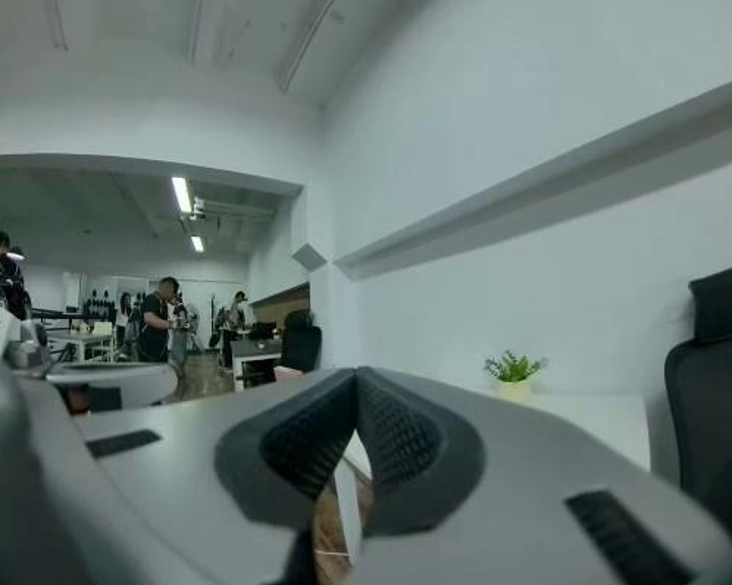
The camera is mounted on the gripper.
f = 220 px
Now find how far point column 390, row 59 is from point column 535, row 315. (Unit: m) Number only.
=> 1.692
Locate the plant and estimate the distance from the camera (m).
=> column 515, row 365, 0.682 m
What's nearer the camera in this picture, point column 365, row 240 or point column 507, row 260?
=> point column 507, row 260
